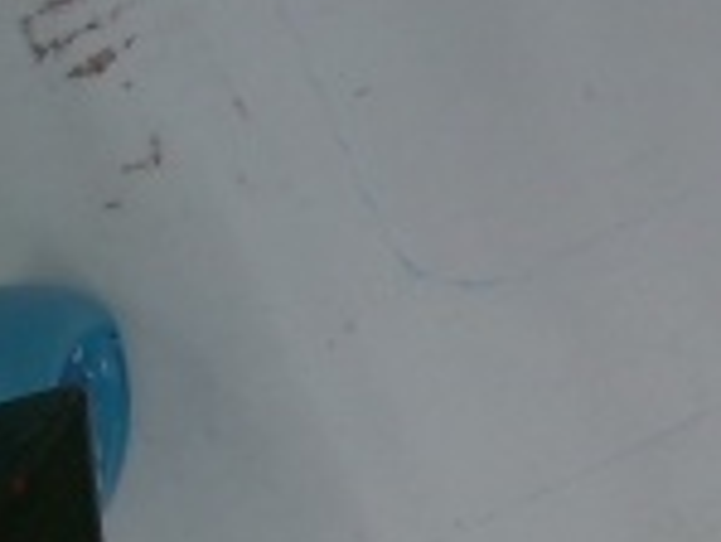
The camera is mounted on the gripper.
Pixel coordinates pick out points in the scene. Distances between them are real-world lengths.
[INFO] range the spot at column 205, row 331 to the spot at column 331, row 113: 8.3 centimetres.
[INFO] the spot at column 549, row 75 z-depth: 35.3 centimetres.
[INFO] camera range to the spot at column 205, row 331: 35.3 centimetres.
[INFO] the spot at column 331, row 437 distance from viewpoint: 35.6 centimetres.
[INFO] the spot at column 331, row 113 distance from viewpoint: 35.1 centimetres.
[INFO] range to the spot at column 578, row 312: 35.6 centimetres.
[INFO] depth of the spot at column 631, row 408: 35.8 centimetres.
